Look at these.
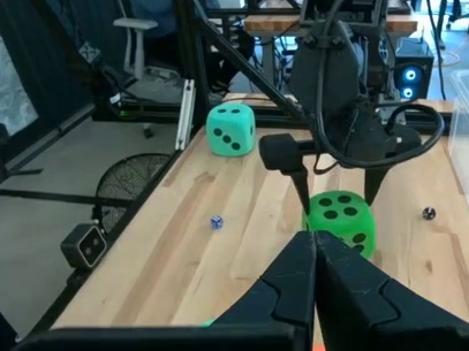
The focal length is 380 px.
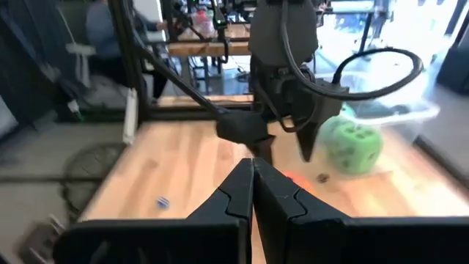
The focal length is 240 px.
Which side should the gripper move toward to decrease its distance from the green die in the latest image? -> right
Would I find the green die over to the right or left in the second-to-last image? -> right
